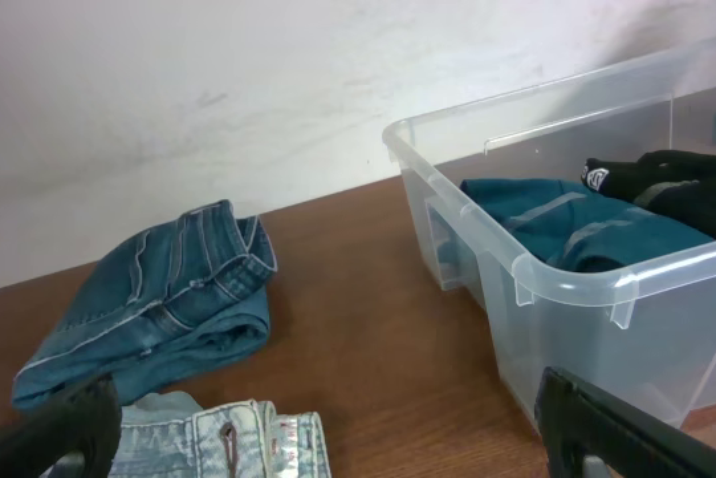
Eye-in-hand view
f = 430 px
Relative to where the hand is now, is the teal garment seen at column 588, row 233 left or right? Right.
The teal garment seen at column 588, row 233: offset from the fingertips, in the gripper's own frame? Right by 166 mm, down by 45 mm, forward by 180 mm.
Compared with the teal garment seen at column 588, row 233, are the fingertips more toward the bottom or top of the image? Bottom.
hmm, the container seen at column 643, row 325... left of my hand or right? Right.
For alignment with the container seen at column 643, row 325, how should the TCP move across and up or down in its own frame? Right by 135 mm, down by 41 mm.
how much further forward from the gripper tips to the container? 78 mm.
